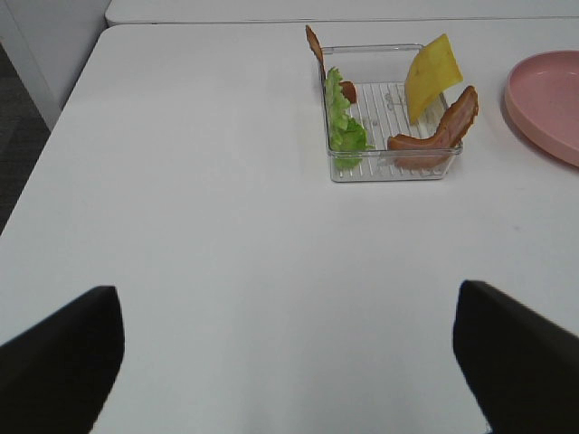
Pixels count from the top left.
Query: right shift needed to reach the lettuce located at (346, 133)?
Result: yep
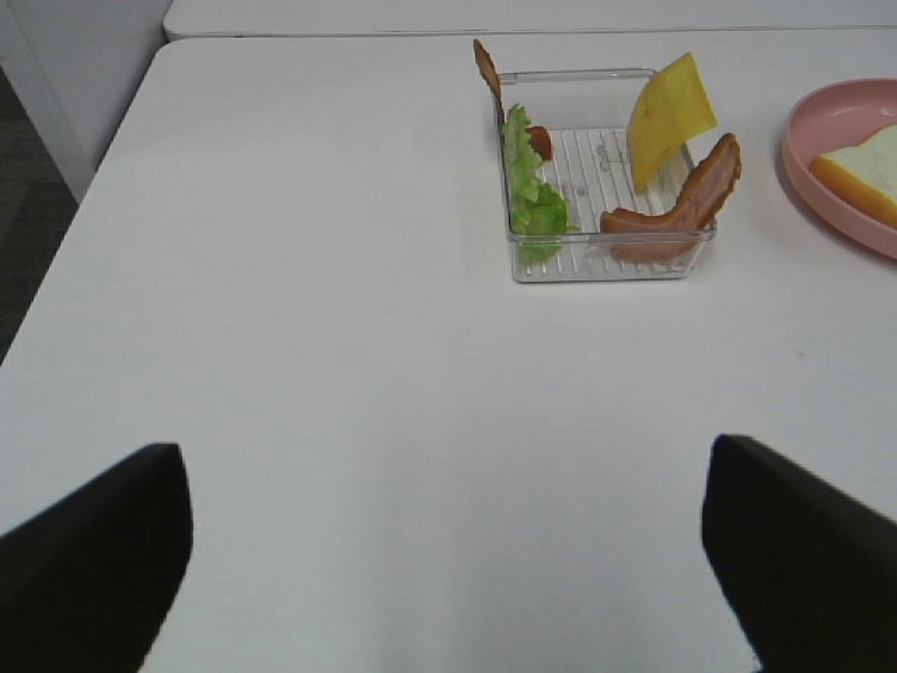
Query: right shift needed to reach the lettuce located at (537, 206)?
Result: yep
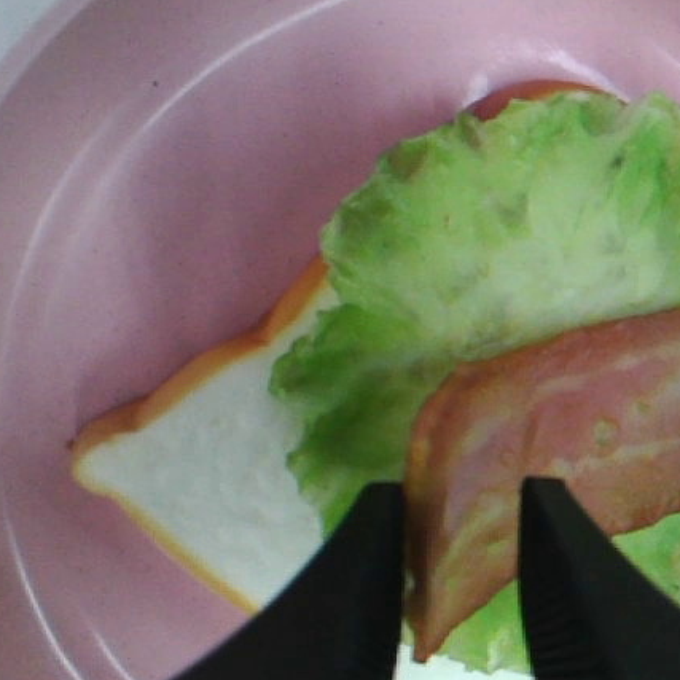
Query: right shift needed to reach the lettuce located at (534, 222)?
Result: yep
